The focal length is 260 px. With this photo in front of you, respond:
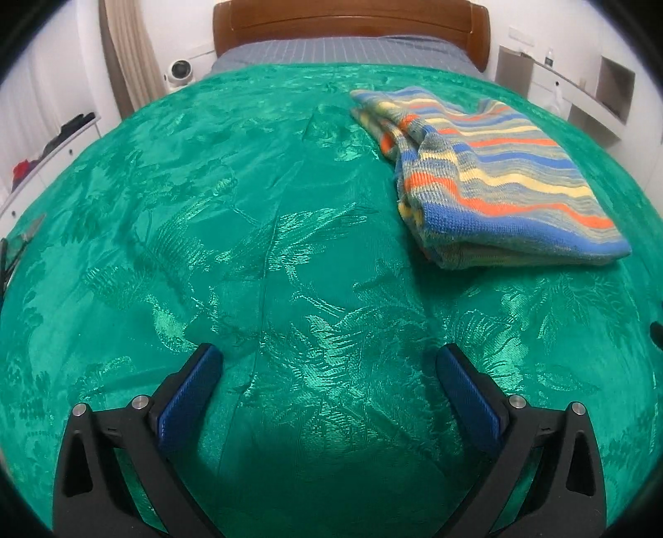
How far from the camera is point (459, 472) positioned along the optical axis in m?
0.063

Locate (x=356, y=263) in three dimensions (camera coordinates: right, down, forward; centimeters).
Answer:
(1.2, -0.4, 10.5)

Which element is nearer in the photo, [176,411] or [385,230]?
[176,411]

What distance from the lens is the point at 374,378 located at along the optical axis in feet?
0.283

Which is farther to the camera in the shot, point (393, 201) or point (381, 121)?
point (381, 121)

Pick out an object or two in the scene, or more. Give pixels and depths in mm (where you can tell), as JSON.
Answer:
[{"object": "folded striped knit garment", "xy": [493, 174], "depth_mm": 119}, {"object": "low white cabinet", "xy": [40, 169]}, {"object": "green bedspread", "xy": [257, 215], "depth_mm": 126}, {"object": "small white fan", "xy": [179, 70]}]

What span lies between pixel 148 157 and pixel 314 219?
0.229m

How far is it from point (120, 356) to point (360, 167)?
169 millimetres

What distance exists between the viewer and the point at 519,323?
0.295 ft

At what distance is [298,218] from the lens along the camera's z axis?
0.123 metres

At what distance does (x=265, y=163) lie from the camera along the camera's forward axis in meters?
0.162

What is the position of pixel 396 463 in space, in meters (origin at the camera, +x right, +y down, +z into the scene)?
(0.024, 0.066, 0.069)

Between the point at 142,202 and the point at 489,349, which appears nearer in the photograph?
the point at 489,349

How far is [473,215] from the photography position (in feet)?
0.291

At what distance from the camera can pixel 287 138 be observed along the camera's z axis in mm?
187

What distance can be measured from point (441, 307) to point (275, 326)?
67 millimetres

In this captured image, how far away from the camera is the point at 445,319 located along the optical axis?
9.5cm

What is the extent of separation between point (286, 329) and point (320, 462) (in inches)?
2.03
